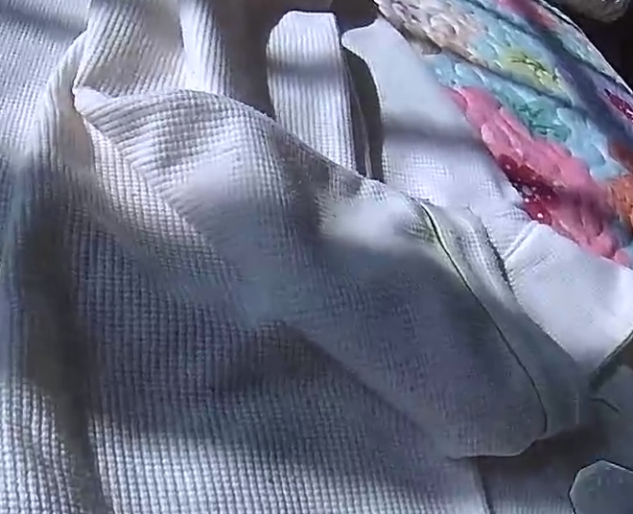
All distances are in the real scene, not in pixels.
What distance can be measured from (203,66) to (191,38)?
18 mm

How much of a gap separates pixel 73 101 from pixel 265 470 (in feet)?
0.532

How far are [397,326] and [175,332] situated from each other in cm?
7.4

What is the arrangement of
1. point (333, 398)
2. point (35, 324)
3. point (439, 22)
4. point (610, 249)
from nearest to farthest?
point (35, 324) → point (333, 398) → point (610, 249) → point (439, 22)

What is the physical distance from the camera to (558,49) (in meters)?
0.604

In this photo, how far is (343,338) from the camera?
0.234 meters

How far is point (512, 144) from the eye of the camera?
41.7 centimetres

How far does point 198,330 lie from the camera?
224mm

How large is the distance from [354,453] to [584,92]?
0.429 metres

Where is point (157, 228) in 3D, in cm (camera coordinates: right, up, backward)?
(-5.5, 1.1, -24.9)

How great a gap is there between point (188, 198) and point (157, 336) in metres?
0.056

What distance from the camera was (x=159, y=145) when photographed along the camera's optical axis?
0.252 meters

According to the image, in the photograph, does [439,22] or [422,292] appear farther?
[439,22]

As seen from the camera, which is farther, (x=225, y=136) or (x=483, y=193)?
(x=483, y=193)

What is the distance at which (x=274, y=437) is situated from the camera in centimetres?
21.7

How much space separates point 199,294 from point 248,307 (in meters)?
0.017

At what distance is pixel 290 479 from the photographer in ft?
0.691

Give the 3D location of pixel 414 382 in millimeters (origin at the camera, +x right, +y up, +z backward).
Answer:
(33, -41, -235)

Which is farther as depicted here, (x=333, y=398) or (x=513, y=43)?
(x=513, y=43)

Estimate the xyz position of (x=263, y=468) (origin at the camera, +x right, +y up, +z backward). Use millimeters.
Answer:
(-15, -63, -208)

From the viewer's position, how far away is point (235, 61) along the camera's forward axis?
0.300 m

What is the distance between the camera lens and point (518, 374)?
24.9 cm

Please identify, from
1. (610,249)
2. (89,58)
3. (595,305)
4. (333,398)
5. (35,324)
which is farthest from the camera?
(610,249)
